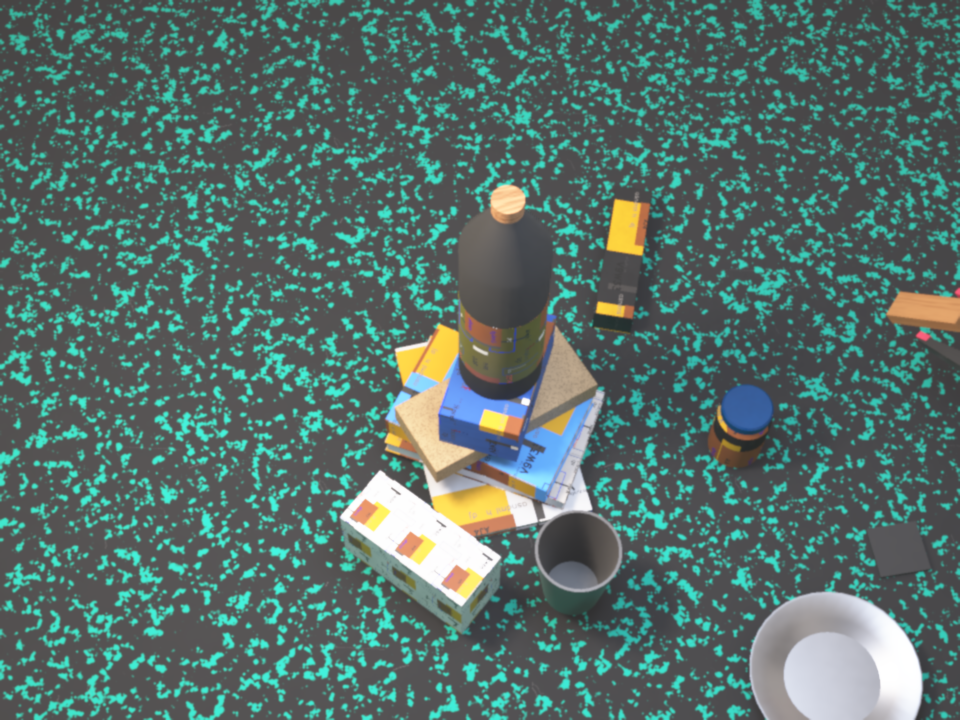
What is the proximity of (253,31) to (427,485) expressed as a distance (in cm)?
68.5

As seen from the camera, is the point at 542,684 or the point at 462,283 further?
the point at 542,684

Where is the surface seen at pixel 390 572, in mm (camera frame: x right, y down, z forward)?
(-96, 227, 1699)

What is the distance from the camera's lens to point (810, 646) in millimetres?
1696

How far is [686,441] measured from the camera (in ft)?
5.942

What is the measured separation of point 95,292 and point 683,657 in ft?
2.653

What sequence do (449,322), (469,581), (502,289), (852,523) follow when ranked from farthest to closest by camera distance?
(449,322) > (852,523) > (469,581) > (502,289)

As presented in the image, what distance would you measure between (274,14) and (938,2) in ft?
2.891

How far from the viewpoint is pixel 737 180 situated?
6.489 ft

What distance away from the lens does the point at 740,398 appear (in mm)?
1724

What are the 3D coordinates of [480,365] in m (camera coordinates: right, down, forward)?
(0.001, 0.006, 1.591)

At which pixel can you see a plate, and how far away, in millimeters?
(834, 662), 1689 millimeters

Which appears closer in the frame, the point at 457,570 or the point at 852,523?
the point at 457,570

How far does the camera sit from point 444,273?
1.911 meters

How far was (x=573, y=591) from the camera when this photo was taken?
160.8 centimetres

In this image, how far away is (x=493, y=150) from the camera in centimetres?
199.5

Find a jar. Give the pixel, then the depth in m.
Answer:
(740, 426), 1.709 m

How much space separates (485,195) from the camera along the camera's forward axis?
77.30 inches

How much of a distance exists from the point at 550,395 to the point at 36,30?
87.8 centimetres
